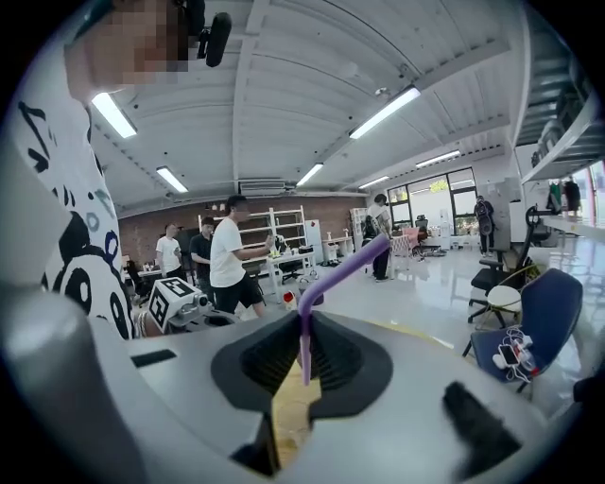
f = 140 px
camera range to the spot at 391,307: 176 centimetres
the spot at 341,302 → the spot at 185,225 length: 488 centimetres
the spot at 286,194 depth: 469 centimetres
